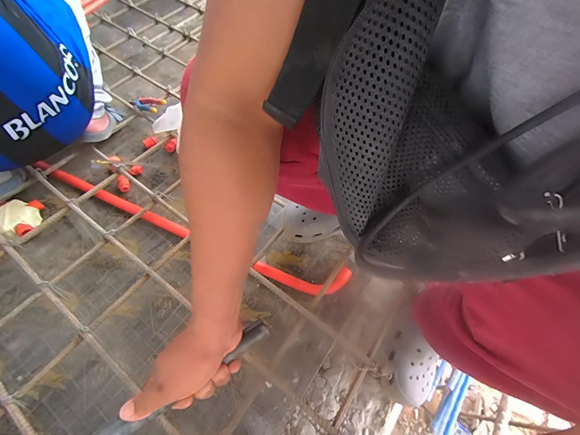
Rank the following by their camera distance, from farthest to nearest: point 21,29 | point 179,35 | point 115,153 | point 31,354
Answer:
1. point 179,35
2. point 115,153
3. point 31,354
4. point 21,29

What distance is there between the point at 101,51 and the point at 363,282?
1.244 metres

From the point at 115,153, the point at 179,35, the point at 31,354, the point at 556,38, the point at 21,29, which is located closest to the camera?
the point at 556,38

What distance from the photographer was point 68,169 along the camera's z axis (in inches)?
31.70

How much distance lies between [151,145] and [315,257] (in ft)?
2.024

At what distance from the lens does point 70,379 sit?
0.567 metres

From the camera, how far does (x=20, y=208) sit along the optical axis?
2.275 feet

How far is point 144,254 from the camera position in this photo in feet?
2.307

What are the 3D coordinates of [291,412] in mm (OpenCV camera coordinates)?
(4, 390, 553)

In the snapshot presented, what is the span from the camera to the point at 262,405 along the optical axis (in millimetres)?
551

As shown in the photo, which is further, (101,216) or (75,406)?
(101,216)

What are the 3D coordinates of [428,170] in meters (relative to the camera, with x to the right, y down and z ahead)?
(0.097, -0.033, 0.193)

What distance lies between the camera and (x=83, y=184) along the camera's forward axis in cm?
80.7

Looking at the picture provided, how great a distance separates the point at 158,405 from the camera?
308 millimetres

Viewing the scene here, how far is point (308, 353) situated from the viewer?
1.970 feet

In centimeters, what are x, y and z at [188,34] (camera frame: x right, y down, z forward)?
(-39.0, -70.5, 106.1)

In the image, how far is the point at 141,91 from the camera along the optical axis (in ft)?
3.327

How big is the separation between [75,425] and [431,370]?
71.8 cm

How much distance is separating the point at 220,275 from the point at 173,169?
63.0cm

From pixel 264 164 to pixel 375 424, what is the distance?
1.920 ft

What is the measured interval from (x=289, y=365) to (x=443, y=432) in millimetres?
1328

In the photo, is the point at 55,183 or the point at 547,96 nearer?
the point at 547,96

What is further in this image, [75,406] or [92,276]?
[92,276]
